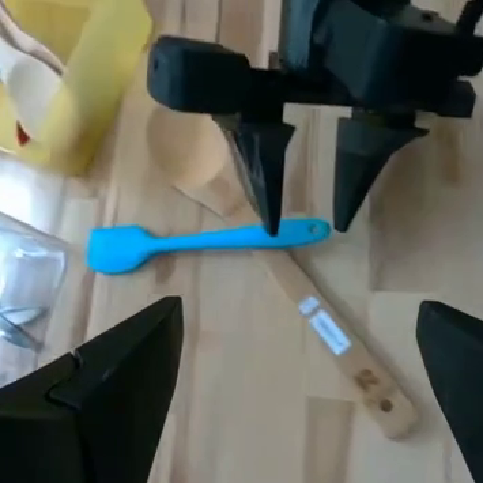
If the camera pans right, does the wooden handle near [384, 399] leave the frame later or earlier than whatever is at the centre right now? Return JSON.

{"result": "later"}

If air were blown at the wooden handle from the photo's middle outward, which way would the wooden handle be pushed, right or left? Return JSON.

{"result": "right"}

